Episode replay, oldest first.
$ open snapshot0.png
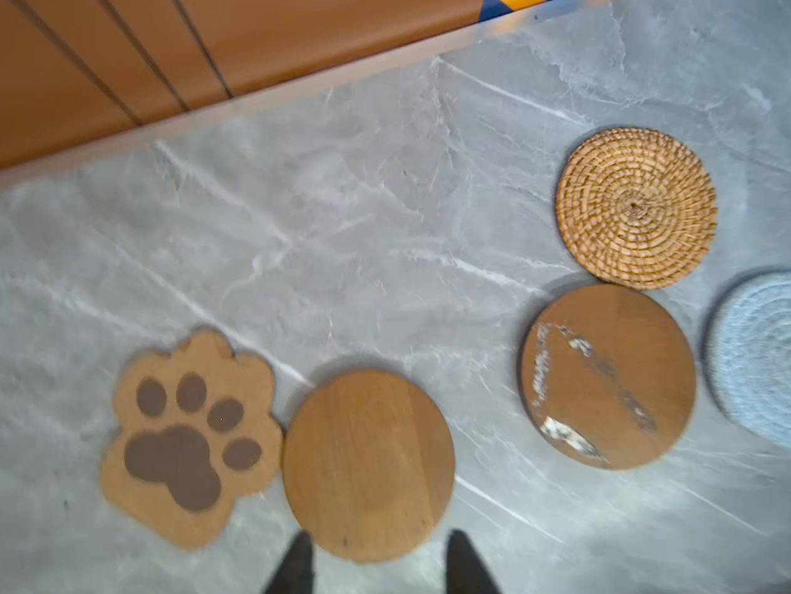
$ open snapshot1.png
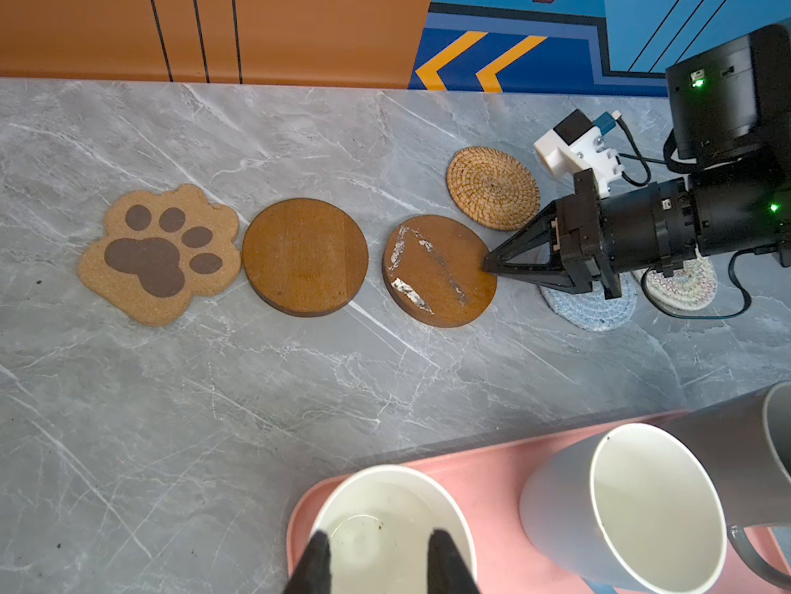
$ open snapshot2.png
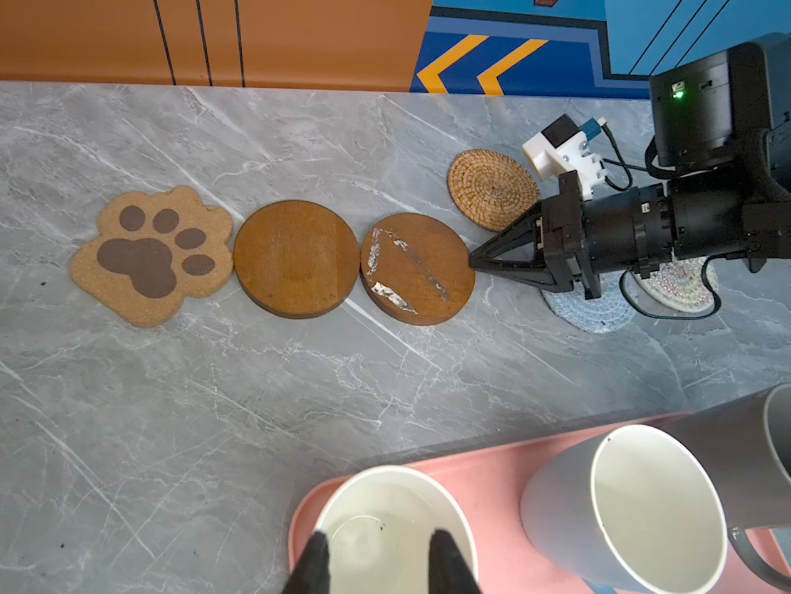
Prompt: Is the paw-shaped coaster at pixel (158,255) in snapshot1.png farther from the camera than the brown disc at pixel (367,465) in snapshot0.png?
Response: Yes

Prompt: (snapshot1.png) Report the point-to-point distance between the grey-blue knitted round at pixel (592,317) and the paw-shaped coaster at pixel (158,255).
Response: 0.394 metres

